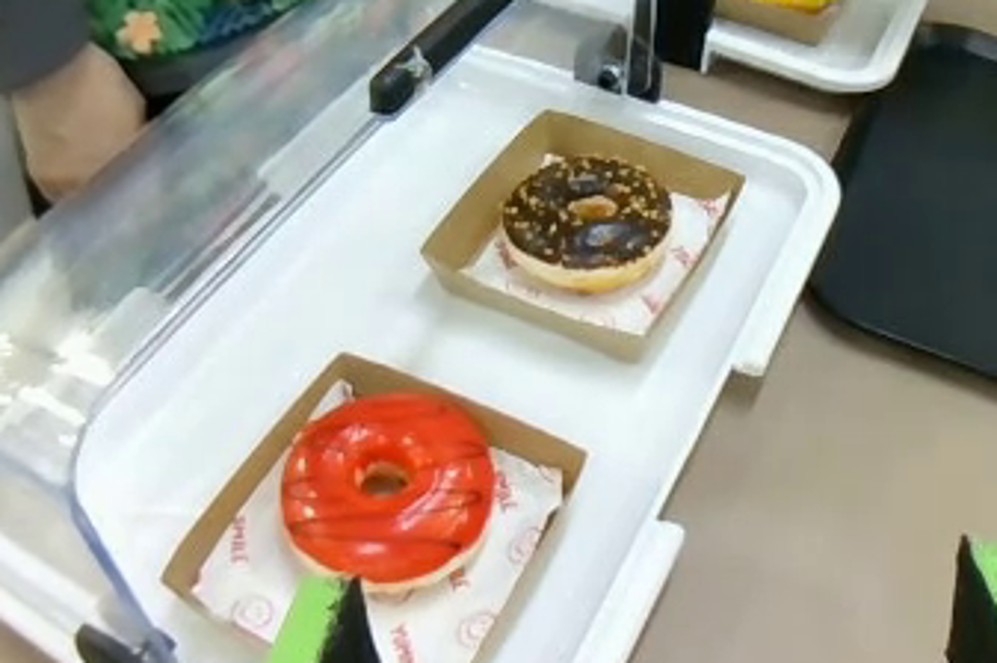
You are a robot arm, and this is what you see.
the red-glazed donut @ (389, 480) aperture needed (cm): 9.1
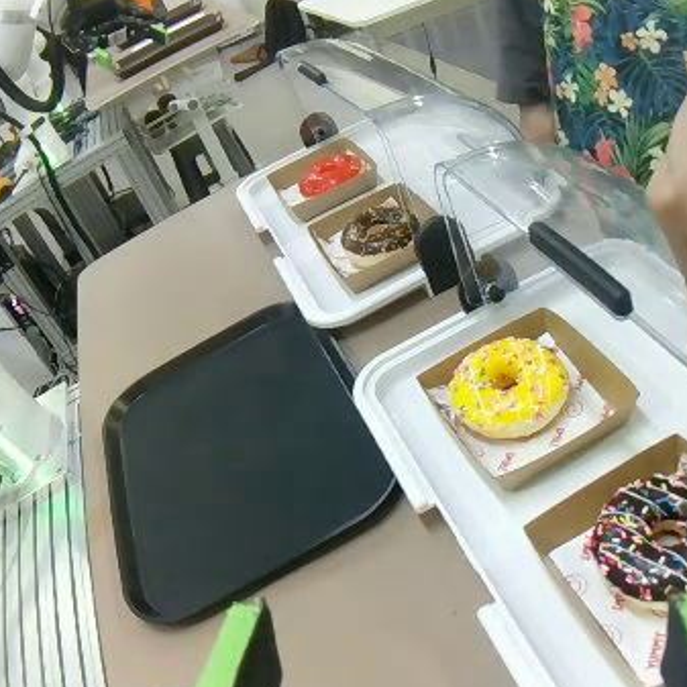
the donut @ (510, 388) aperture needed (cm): 9.3
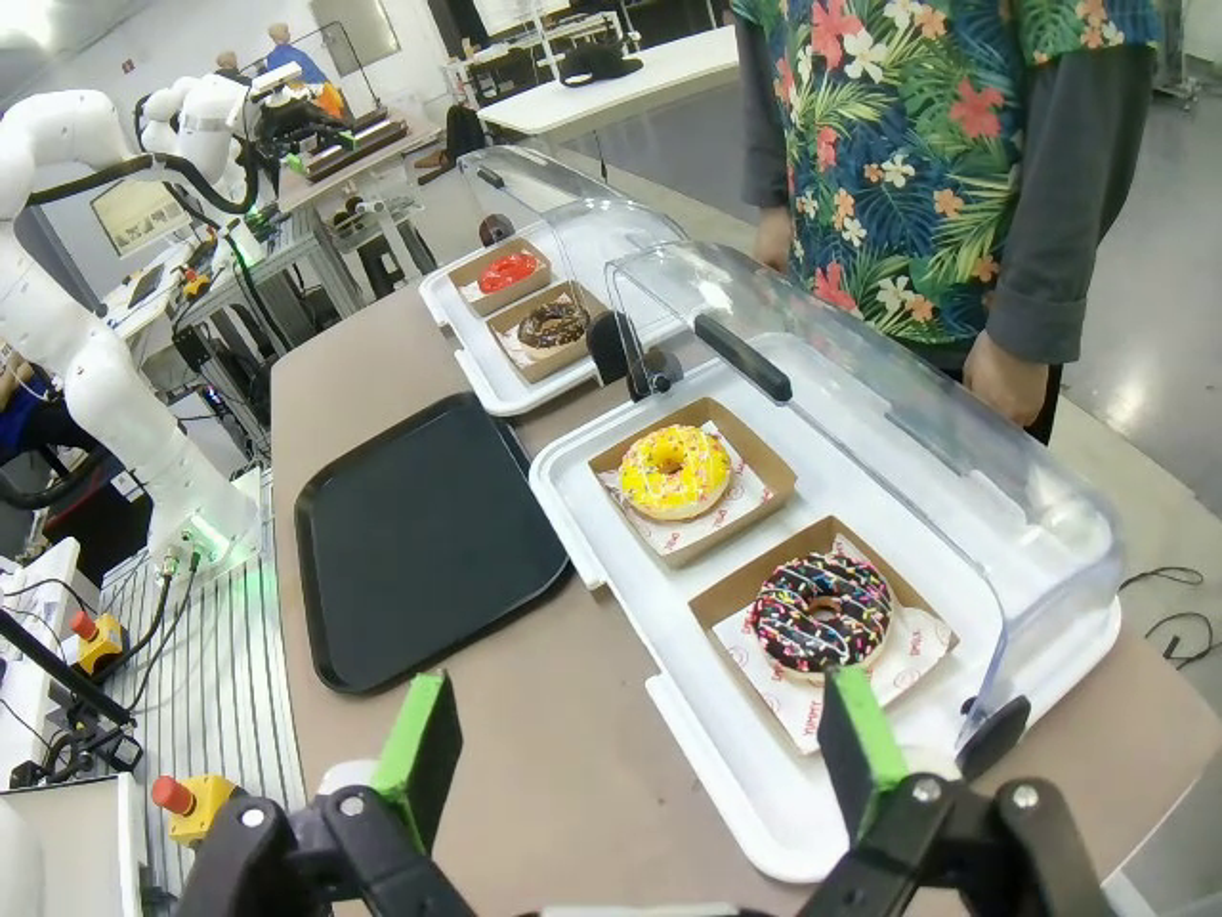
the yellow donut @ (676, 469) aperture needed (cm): 9.4
